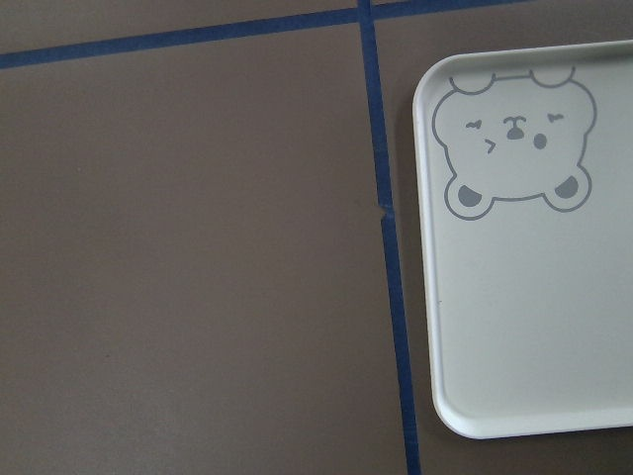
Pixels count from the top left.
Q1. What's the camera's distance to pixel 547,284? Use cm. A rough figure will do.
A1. 33 centimeters

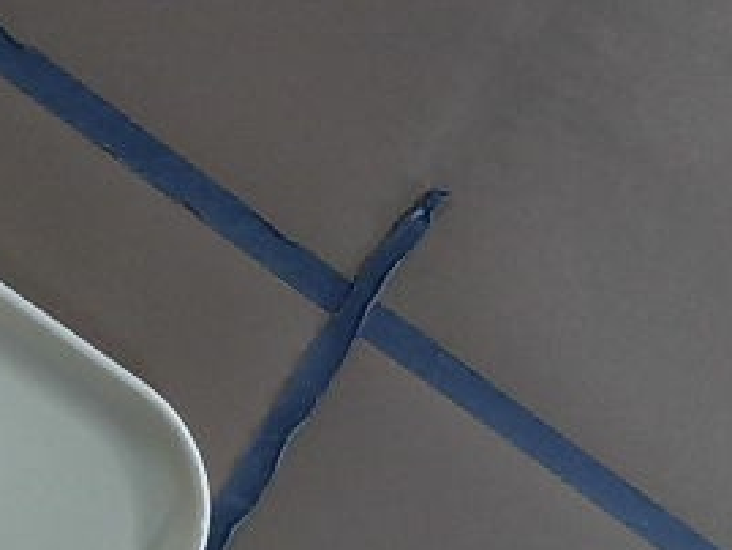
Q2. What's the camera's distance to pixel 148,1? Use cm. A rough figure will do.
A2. 31 centimeters

